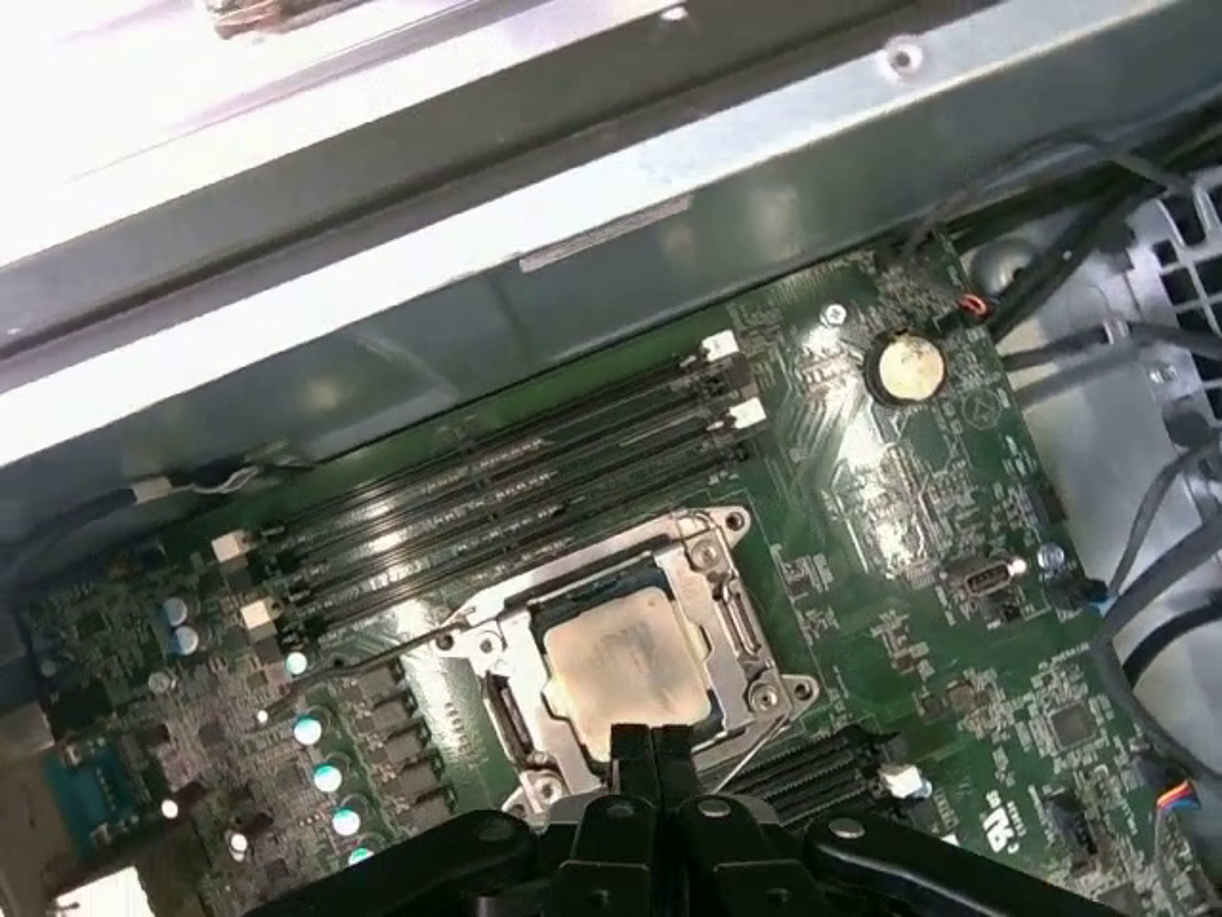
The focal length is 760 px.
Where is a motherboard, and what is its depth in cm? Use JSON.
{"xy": [766, 526], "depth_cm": 23.0}
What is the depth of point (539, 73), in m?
0.078
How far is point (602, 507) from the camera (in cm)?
22.7
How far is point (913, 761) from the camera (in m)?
0.232
